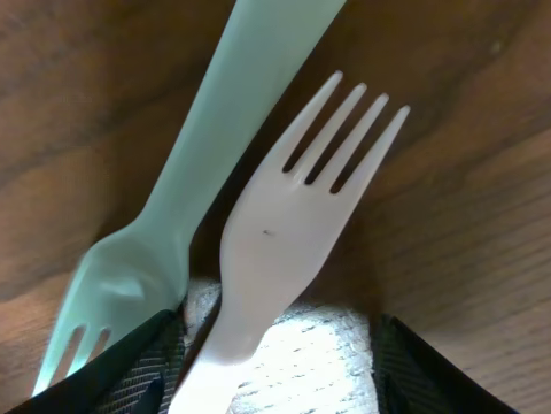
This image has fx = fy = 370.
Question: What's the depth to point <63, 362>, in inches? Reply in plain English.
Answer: In camera coordinates, point <63, 362> has a depth of 4.0 in.

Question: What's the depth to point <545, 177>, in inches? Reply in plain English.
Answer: In camera coordinates, point <545, 177> has a depth of 3.4 in.

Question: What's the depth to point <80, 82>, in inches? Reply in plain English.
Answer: In camera coordinates, point <80, 82> has a depth of 3.3 in.

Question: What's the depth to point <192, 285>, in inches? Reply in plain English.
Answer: In camera coordinates, point <192, 285> has a depth of 3.8 in.

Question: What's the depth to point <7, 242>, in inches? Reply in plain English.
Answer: In camera coordinates, point <7, 242> has a depth of 3.7 in.

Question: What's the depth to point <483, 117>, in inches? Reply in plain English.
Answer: In camera coordinates, point <483, 117> has a depth of 3.3 in.

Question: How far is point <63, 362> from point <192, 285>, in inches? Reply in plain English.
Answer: The Euclidean distance from point <63, 362> to point <192, 285> measures 1.7 in.

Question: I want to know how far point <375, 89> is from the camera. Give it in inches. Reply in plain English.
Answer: The camera is separated from point <375, 89> by 3.2 in.

